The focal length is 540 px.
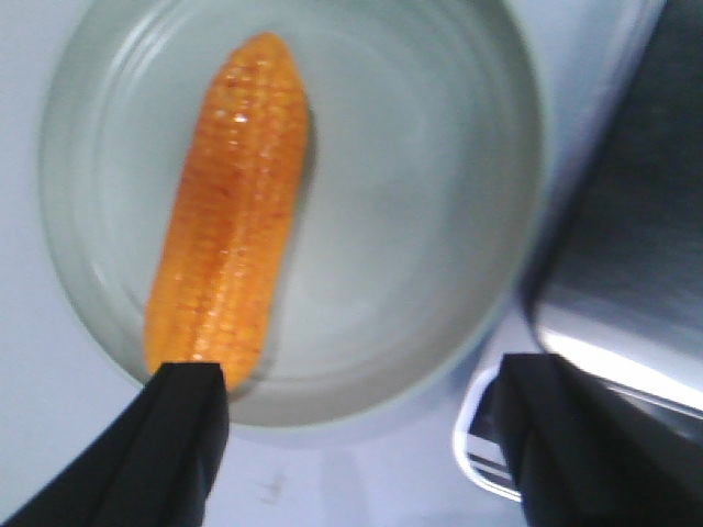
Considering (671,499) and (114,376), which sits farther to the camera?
(114,376)

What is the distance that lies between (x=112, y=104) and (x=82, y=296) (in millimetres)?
80

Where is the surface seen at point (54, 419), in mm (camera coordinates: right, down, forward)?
(-141, 81, 261)

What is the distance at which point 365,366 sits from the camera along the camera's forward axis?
0.21 meters

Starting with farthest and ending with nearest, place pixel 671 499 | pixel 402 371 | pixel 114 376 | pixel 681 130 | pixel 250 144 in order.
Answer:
pixel 114 376, pixel 402 371, pixel 250 144, pixel 681 130, pixel 671 499

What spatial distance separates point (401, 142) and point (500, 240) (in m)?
0.05

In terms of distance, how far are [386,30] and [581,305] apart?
0.12m

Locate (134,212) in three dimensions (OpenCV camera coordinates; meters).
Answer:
(-0.091, -0.016, 0.232)

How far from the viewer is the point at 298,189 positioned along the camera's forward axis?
8.50 inches

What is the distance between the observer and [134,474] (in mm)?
75

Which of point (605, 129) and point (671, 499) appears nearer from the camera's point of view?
point (671, 499)

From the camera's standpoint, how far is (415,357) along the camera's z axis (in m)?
0.20

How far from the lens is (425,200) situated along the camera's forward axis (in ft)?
0.67

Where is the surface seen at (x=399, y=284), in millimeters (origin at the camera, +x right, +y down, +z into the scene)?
(20, 13, 209)

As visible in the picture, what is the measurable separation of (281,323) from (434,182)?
0.08 m

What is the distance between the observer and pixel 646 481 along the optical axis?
0.239ft

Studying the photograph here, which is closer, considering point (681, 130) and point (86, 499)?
point (86, 499)

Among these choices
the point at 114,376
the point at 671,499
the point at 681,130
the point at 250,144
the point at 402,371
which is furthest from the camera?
the point at 114,376

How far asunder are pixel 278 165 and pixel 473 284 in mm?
81

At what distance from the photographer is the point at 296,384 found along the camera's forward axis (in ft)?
0.72

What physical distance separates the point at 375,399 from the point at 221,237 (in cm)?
8.1

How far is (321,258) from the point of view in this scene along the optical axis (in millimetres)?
216

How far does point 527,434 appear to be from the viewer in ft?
0.30
